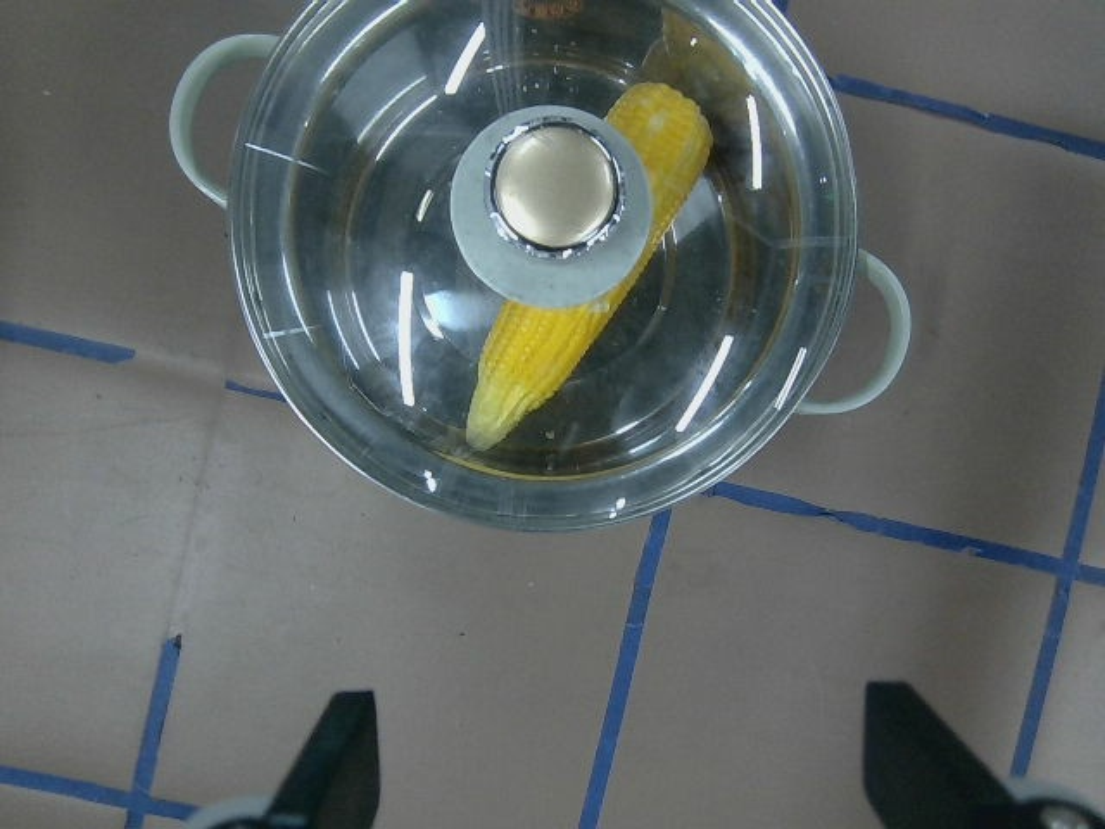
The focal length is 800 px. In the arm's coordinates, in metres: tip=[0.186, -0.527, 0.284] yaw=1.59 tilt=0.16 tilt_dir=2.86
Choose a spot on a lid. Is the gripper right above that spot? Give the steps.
Lid: pixel (515, 197)
Going straight down, the gripper lands at: (555, 543)
Offset right in the picture ≈ -0.019 m
Offset up in the picture ≈ 0.129 m
Picture right, in the arm's axes = (cos(yaw), sin(yaw)) = (cos(1.59), sin(1.59)) = (-0.019, 1.000)
Picture up, in the arm's axes = (-sin(yaw), cos(yaw)) = (-1.000, -0.019)
Move = offset right * picture right + offset up * picture up = -0.019 * (-0.019, 1.000) + 0.129 * (-1.000, -0.019) = (-0.129, -0.021) m
Goal = tip + move = (0.186, -0.527) + (-0.129, -0.021) = (0.057, -0.548) m
Distance to move = sqrt((-0.129)^2 + (-0.021)^2) = 0.131 m
Lined up (within 0.02 m)? 0.131 >= 0.02, so no
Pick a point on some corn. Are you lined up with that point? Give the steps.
Corn: pixel (536, 346)
Going straight down, the gripper lands at: (555, 543)
Offset right in the picture ≈ -0.011 m
Offset up in the picture ≈ 0.095 m
Picture right, in the arm's axes = (cos(yaw), sin(yaw)) = (cos(1.59), sin(1.59)) = (-0.019, 1.000)
Picture up, in the arm's axes = (-sin(yaw), cos(yaw)) = (-1.000, -0.019)
Move = offset right * picture right + offset up * picture up = -0.011 * (-0.019, 1.000) + 0.095 * (-1.000, -0.019) = (-0.095, -0.013) m
Goal = tip + move = (0.186, -0.527) + (-0.095, -0.013) = (0.091, -0.540) m
Distance to move = sqrt((-0.095)^2 + (-0.013)^2) = 0.096 m
Lined up (within 0.02 m)? 0.096 >= 0.02, so no
